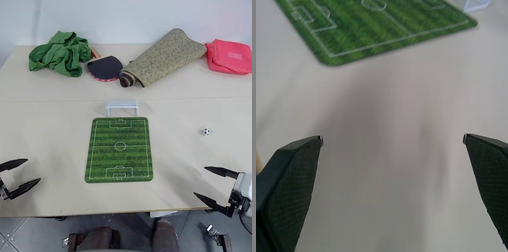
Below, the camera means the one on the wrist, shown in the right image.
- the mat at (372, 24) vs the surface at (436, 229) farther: The mat at (372, 24)
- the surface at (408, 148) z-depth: 0.154 meters
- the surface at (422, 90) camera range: 0.195 meters
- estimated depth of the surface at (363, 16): 0.269 meters
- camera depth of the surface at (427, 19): 0.290 meters
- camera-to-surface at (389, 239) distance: 0.113 meters
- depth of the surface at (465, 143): 0.104 meters
